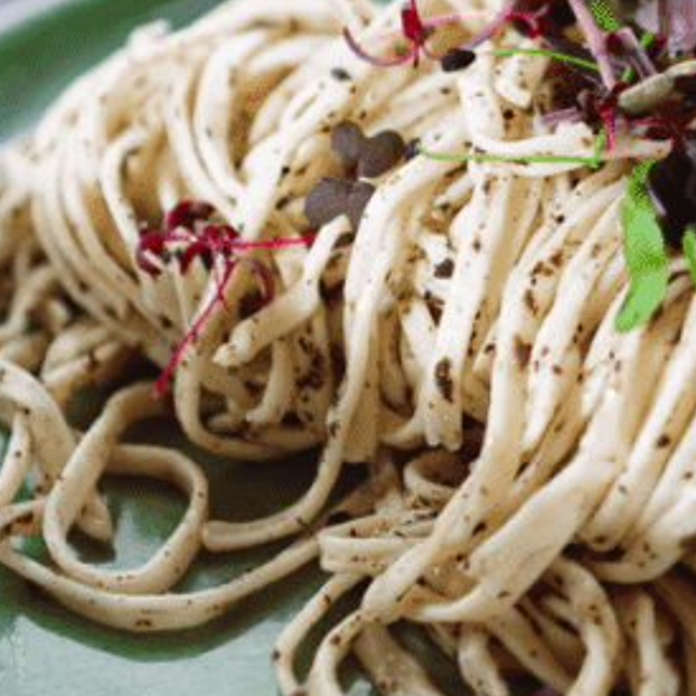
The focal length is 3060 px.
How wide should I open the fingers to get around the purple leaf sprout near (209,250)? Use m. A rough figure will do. 0.02 m
